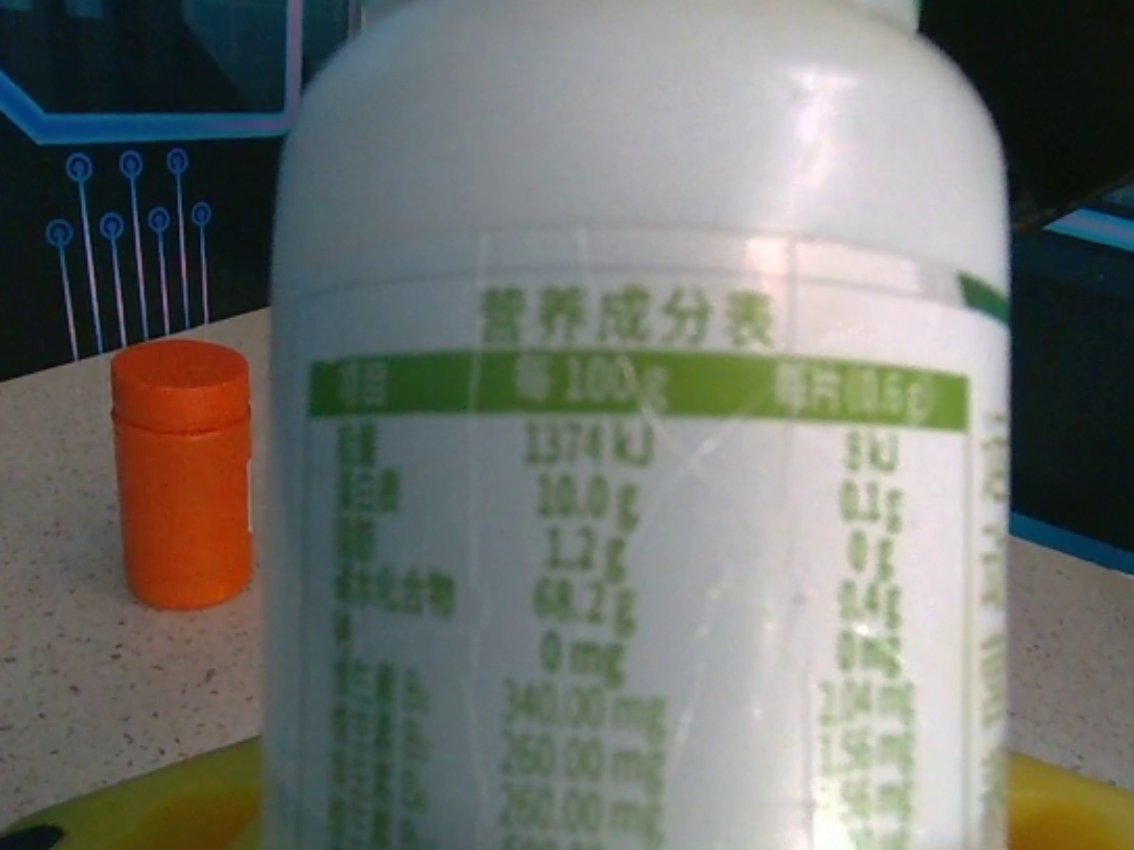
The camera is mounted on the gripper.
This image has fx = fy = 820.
[request] From this vantage point, how far off is the small orange cylindrical bottle seen at [180, 477]?
[reply] Roughly 0.326 meters.
[request] I need the length of the small orange cylindrical bottle seen at [180, 477].
[reply] 0.118 meters, roughly.
[request] How far does the white plastic bottle seen at [640, 539] lie from the point of view of this shot?
[reply] Approximately 0.043 meters.
